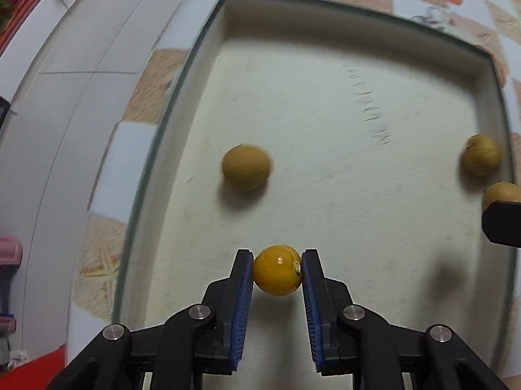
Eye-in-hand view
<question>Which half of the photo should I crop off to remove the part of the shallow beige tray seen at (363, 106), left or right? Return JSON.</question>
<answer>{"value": "right"}</answer>
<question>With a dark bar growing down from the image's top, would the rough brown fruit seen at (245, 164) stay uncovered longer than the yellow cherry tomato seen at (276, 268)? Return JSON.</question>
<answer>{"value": "no"}</answer>
